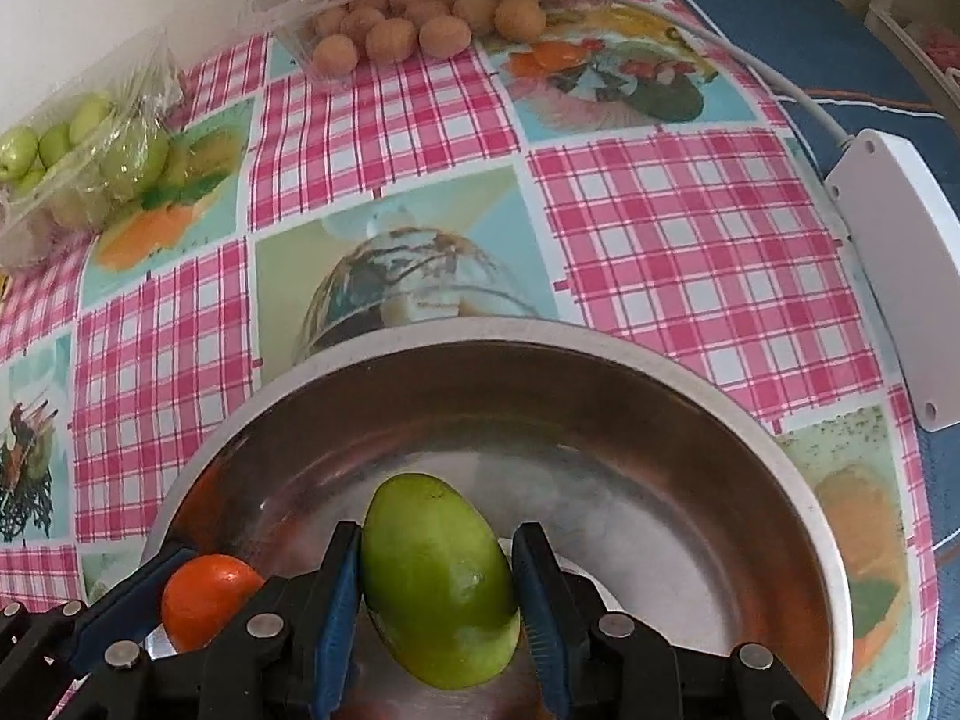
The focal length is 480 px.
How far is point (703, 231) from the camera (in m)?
0.15
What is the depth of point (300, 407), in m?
0.14
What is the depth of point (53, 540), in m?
0.19
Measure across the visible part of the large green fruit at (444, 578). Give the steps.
Real span ≈ 3.6 cm
Edge pixels: (364, 595), (508, 565)
Span in the image = sqrt((508 - 364)^2 + (595 - 565)^2) = 147 px
